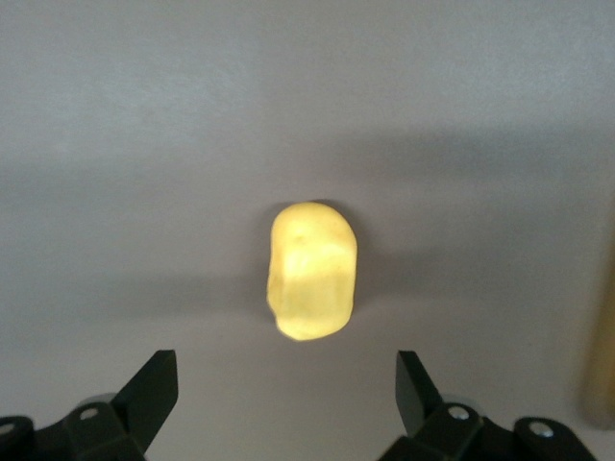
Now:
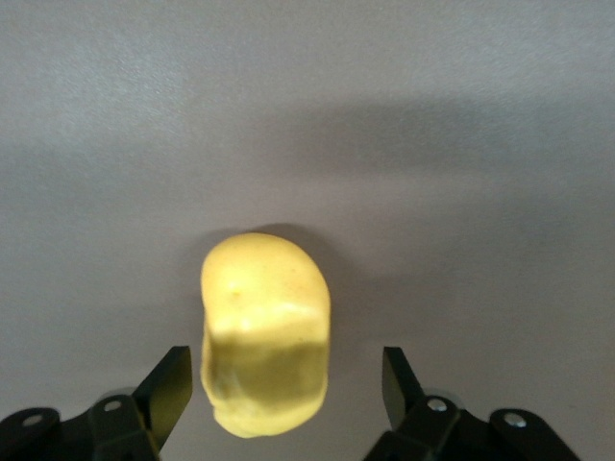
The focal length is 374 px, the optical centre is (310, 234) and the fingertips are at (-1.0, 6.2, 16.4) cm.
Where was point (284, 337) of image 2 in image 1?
[328, 266]
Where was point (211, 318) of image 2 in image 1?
[282, 253]
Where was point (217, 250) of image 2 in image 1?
[285, 211]
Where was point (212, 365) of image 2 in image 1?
[278, 286]
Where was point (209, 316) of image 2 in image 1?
[280, 252]
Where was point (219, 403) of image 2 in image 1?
[281, 313]
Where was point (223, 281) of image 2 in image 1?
[290, 229]
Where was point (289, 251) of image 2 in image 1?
[333, 212]
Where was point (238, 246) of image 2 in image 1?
[300, 208]
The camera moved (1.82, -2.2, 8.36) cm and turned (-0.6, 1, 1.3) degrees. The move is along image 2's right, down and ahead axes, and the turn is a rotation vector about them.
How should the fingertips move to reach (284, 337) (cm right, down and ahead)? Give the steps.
Match in image 1: (328, 266)
Lens distortion: small
With the camera's turn undone = (328, 266) rotated by (0.6, -1, -1.3) degrees = (322, 262)
Shift in y = 262 - 337 = -75 px
Pixels from centre = 262 - 234 = 28 px
Depth = (focal length * move down - pixels from centre * move ahead) / shift = (374 * (-2.2) - 28 * 8.36) / (-75) = (-822.8 - 234.08) / (-75) = -1056.88 / (-75) = 14.1 cm
Right of the camera = (x - centre x) * depth / focal length = (284 - 310) * 14.1 / 374 = -1.0 cm
Down from the camera = (y - centre y) * depth / focal length = (337 - 234) * 14.1 / 374 = 3.9 cm
Offset = (right, down, depth) - fingertips = (-1.0, 3.9, 14.1) - (-1.0, 6.2, 16.4) = (0.0, -2.3, -2.3) cm
Is that point where the fingertips would close? no
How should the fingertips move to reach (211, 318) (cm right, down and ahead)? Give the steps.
Match in image 1: (282, 253)
Lens distortion: small
With the camera's turn undone = (282, 253) rotated by (0.6, -1, -1.3) degrees = (276, 250)
Shift in y = 250 - 318 = -68 px
Pixels from centre = 250 - 234 = 16 px
Depth = (focal length * move down - pixels from centre * move ahead) / shift = (374 * (-2.2) - 16 * 8.36) / (-68) = (-822.8 - 133.76) / (-68) = -956.56 / (-68) = 14.1 cm
Right of the camera = (x - centre x) * depth / focal length = (211 - 310) * 14.1 / 374 = -3.7 cm
Down from the camera = (y - centre y) * depth / focal length = (318 - 234) * 14.1 / 374 = 3.2 cm
Offset = (right, down, depth) - fingertips = (-3.7, 3.2, 14.1) - (-1.0, 6.2, 16.4) = (-2.7, -3.0, -2.3) cm
Is that point where the fingertips would close? no
